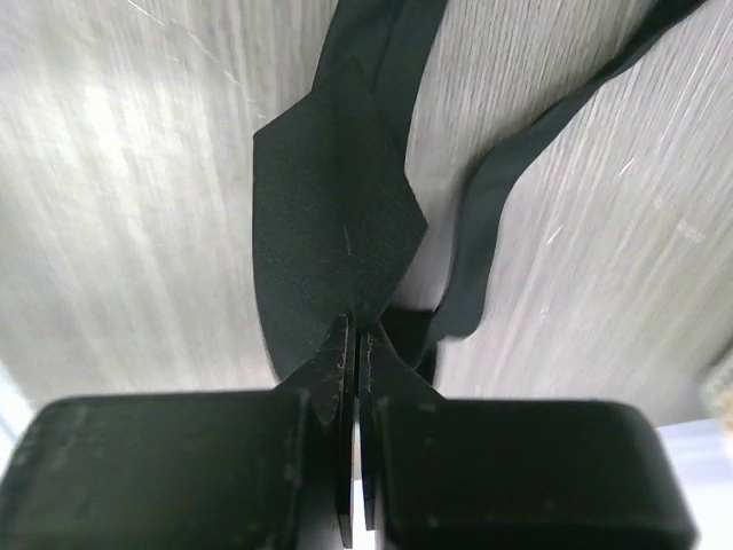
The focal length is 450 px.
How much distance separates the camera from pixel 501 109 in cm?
19.4

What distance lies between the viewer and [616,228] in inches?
9.99

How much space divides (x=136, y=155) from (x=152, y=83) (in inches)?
1.16

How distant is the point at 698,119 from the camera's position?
218 millimetres

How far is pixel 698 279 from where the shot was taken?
299mm

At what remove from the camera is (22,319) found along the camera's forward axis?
0.210m

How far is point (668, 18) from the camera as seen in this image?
0.597 feet

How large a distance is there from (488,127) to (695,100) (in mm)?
105

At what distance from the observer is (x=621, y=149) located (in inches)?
8.67

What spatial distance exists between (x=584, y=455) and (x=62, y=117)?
0.633ft

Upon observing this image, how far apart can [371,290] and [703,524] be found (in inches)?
18.49

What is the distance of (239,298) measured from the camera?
0.229 meters

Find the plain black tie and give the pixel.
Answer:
(332, 229)

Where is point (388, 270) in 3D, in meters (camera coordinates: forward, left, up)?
(0.144, -0.007, 0.001)

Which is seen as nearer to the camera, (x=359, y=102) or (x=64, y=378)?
(x=359, y=102)

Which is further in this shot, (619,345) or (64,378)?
(619,345)

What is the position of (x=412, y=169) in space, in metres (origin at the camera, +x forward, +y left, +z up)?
(0.203, -0.020, 0.048)

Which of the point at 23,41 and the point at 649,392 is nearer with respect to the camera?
the point at 23,41
